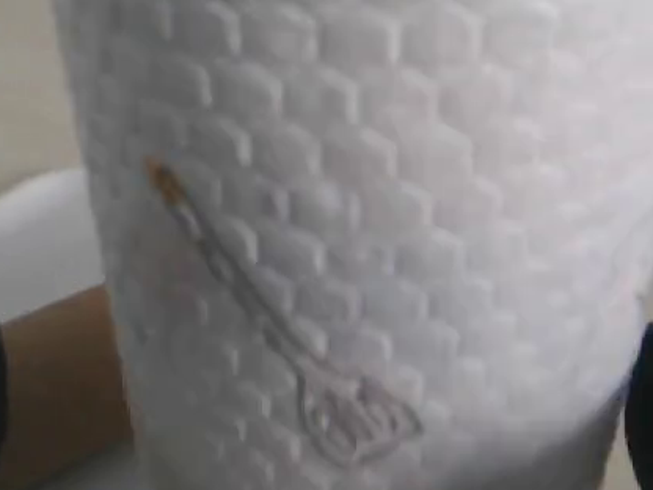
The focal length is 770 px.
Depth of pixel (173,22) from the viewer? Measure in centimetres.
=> 7 centimetres
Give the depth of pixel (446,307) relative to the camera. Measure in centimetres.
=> 8 centimetres
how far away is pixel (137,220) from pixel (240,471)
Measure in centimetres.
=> 3 centimetres
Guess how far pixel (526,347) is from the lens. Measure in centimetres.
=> 8 centimetres
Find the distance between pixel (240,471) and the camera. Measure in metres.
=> 0.10 metres
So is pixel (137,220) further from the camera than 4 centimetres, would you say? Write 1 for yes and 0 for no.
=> 1
